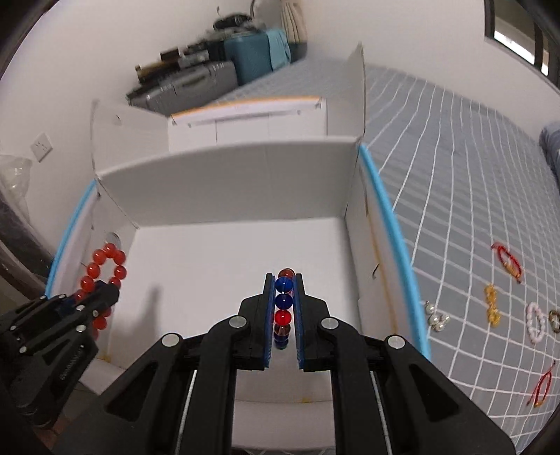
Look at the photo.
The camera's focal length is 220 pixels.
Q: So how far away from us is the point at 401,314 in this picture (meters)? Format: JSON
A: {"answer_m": 0.110}
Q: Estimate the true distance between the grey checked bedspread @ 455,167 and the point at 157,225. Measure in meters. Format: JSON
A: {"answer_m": 0.620}
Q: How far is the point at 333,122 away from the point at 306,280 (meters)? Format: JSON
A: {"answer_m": 0.263}
